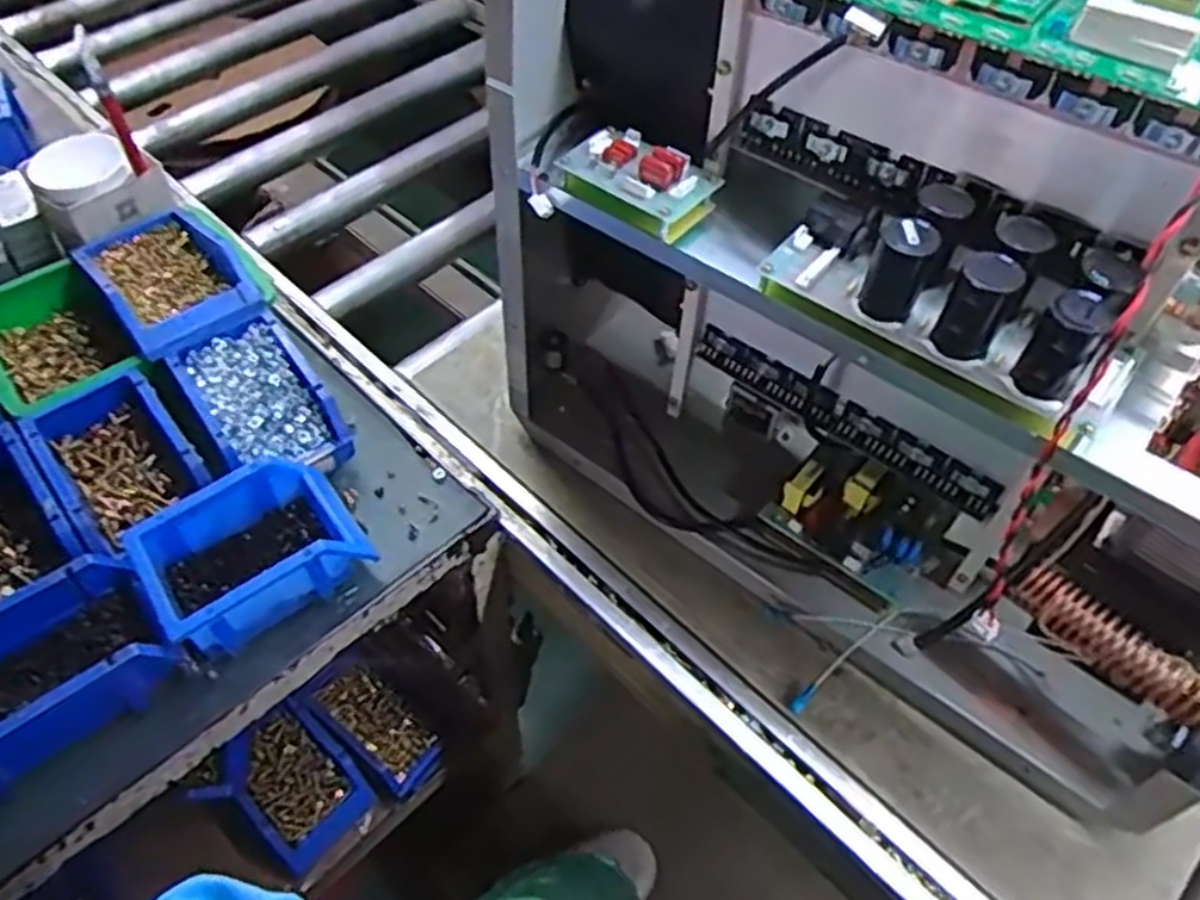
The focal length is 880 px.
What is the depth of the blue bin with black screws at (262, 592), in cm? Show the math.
Opposite edges: (148, 609), (341, 500)
Real span ≈ 16.9 cm
Span in pixels = √((341 − 148)² + (609 − 500)²) = 222 px
Depth = focal length × real span / span in pixels = 880 × 16.9 / 222 = 67.0 cm
